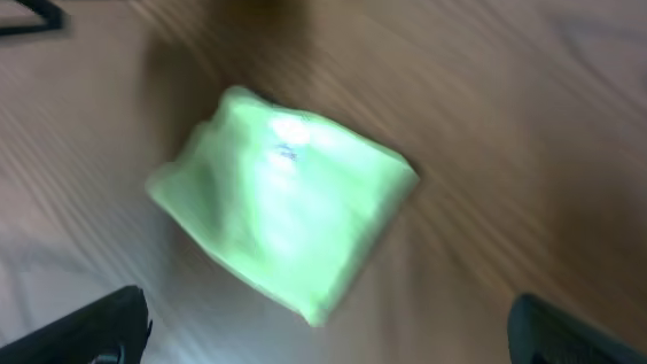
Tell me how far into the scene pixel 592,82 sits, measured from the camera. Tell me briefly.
The camera is 32.1cm from pixel 592,82.

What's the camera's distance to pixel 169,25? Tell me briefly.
The camera is 34.9cm from pixel 169,25.

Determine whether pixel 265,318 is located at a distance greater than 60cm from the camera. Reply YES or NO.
NO.

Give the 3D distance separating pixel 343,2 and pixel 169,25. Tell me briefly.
About 16.6cm, straight-line.

